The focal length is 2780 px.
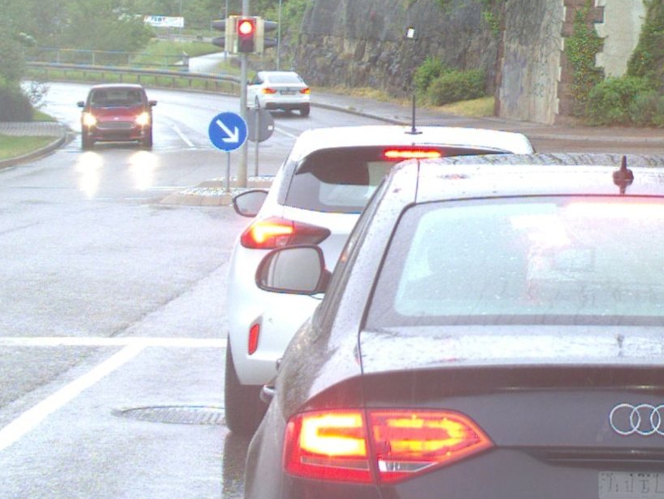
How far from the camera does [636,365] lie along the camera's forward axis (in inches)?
225

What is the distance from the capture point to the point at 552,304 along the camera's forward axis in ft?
19.0

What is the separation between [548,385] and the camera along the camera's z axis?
569 cm

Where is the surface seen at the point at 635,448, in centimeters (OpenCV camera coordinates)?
(62, 41, 572)

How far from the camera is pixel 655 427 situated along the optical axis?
5.66 m

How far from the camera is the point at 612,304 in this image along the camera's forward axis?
573 centimetres

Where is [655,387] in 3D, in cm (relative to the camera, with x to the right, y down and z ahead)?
(66, 28, 568)

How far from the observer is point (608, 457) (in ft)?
18.6

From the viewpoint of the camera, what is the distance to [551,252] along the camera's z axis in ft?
18.9

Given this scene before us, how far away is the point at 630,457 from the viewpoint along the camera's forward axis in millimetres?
5686

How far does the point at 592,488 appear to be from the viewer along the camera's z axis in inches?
225

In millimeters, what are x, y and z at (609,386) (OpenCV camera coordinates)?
(568, 279, 5687)
